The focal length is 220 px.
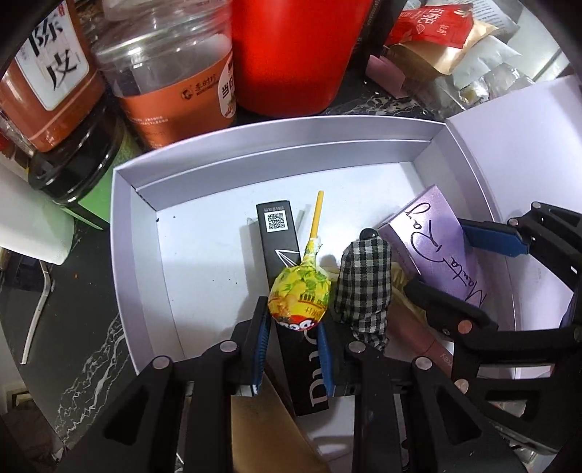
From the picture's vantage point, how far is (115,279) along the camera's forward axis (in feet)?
0.231

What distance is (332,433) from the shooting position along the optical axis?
4.42 inches

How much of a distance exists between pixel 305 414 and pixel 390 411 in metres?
0.070

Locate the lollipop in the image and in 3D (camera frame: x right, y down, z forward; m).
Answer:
[299, 295], at (0.004, 0.019, 0.085)

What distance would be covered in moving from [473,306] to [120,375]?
0.219m

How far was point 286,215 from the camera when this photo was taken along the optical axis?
11.5 cm

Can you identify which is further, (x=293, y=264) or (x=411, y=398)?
(x=293, y=264)

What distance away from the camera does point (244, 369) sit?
6.9 cm

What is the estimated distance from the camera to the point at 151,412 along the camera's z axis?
0.041m

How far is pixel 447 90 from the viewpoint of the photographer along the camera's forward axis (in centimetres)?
15.9

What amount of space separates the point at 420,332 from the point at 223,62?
0.648ft

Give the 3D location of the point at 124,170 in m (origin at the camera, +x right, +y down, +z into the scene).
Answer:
(-0.083, -0.038, 0.085)

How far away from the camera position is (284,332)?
0.102m

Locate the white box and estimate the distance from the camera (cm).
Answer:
(130, 233), 9.2 cm

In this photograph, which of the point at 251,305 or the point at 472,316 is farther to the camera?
the point at 251,305

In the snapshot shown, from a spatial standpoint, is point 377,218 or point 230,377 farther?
point 377,218

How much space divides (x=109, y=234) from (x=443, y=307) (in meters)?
0.219

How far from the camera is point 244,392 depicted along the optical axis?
0.063m

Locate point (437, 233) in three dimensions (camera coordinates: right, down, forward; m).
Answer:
(0.085, -0.007, 0.108)
